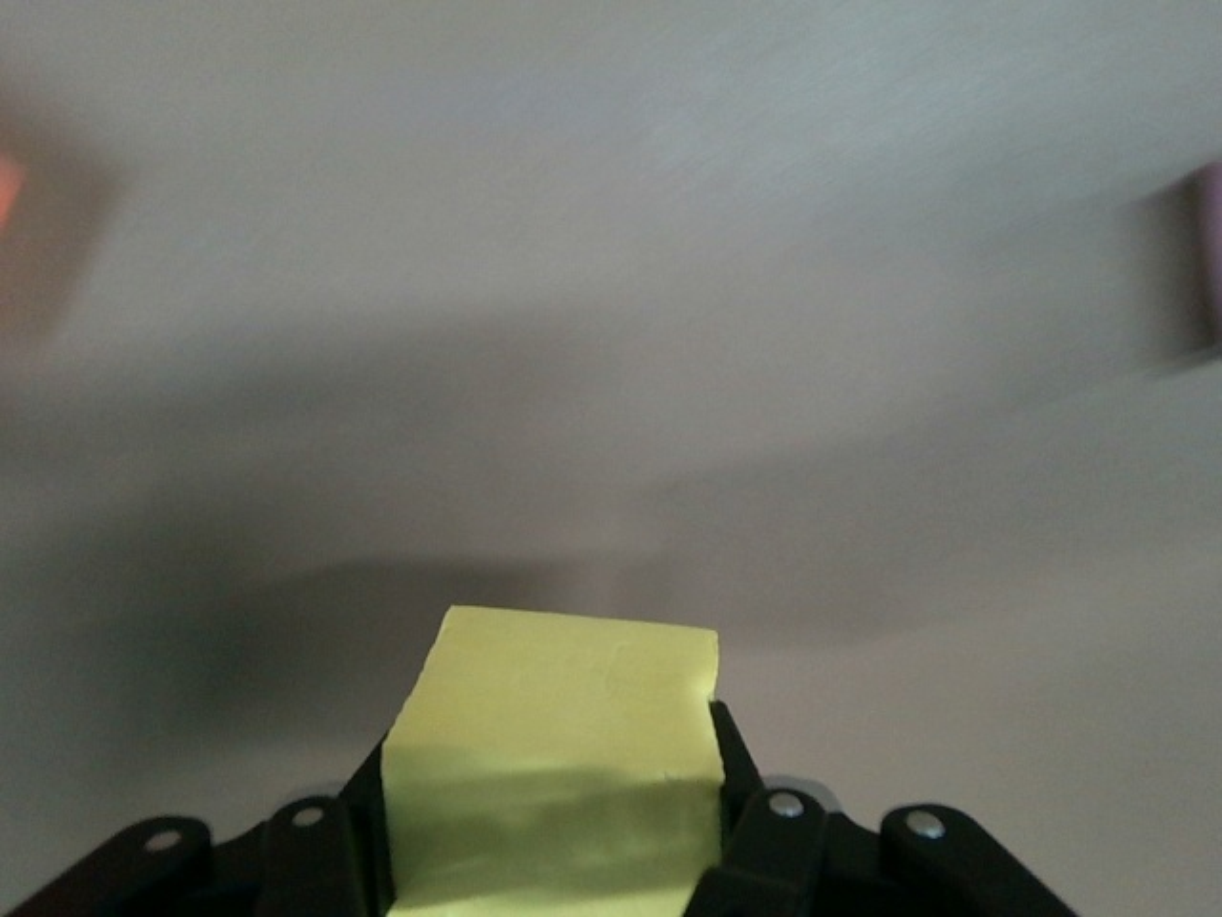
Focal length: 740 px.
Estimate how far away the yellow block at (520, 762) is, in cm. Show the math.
Real size ~ 5.6 cm
Opposite edges: (384, 762), (718, 762)
Size in pixels = 718 - 384 = 334 px
Depth = focal length * real size / size in pixels = 740 * 5.6 / 334 = 12.4 cm
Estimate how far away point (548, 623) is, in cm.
16.7
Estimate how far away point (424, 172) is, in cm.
22.4
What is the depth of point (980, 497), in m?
0.267
